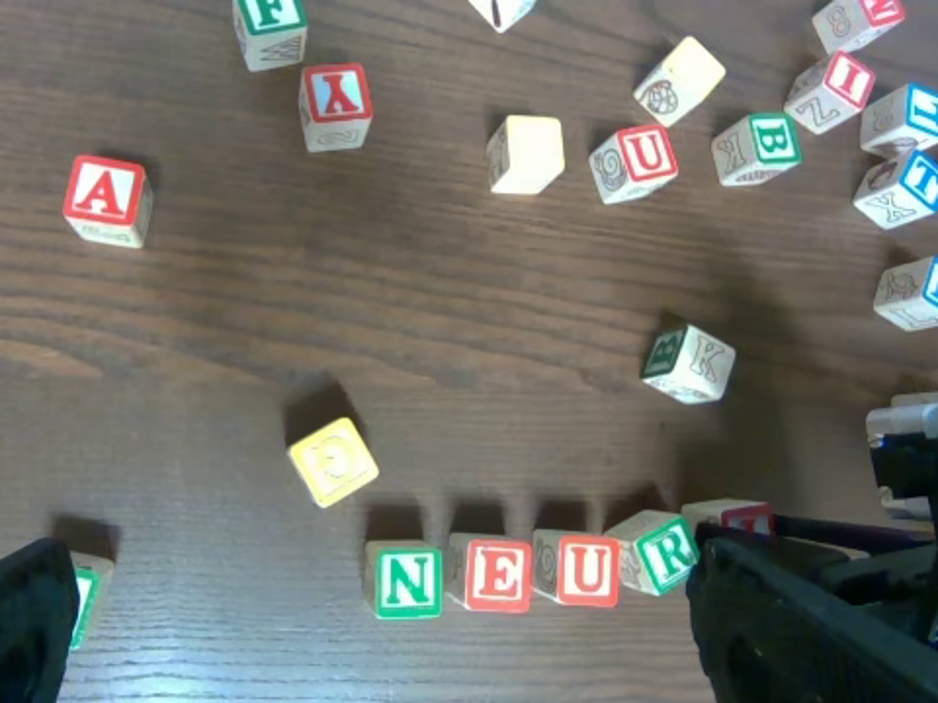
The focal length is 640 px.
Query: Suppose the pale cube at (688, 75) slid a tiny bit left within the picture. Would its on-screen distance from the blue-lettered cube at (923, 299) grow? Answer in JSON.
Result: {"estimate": "yes"}
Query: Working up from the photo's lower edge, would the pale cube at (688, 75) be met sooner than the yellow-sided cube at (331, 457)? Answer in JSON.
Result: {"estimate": "no"}
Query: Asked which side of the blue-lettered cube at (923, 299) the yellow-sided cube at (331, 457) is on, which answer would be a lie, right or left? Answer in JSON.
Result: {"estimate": "right"}
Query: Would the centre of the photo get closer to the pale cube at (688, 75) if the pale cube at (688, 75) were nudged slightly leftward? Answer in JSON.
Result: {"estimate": "yes"}
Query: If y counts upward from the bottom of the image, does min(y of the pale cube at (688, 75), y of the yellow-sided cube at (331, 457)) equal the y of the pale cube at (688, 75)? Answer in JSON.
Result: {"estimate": "no"}
